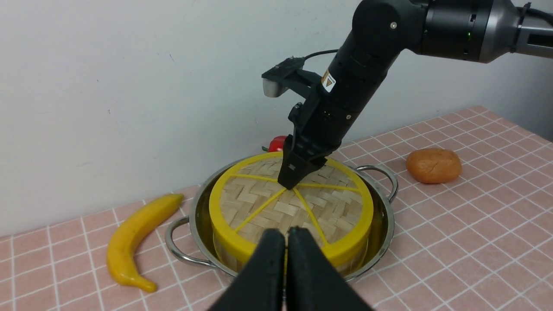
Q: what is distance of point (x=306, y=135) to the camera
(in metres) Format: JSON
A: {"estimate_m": 0.431}
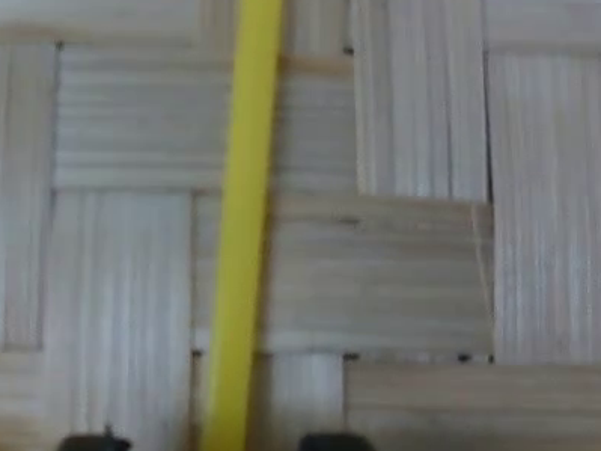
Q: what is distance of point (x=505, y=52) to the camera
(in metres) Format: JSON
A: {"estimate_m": 0.130}
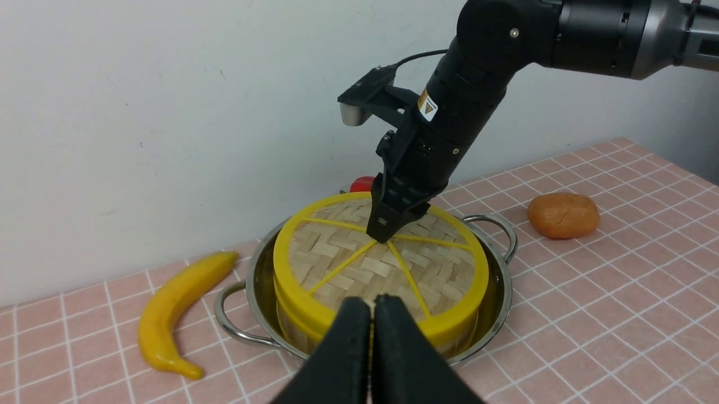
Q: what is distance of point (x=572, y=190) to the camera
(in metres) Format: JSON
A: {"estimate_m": 0.792}
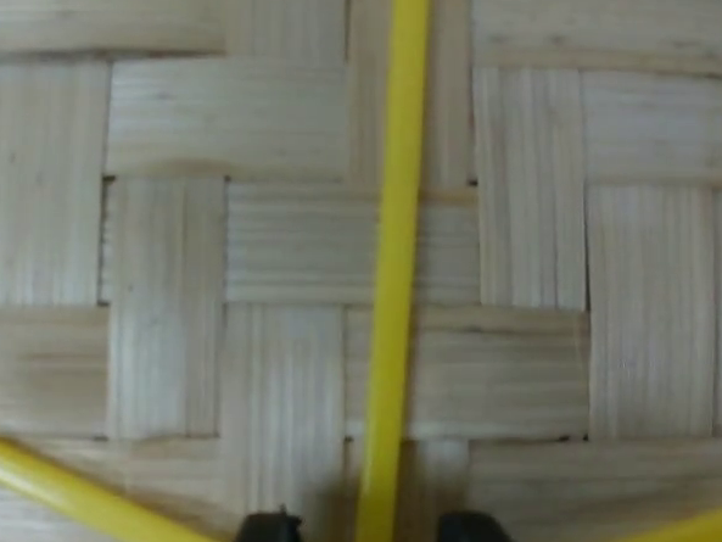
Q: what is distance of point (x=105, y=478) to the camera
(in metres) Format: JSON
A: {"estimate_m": 0.131}
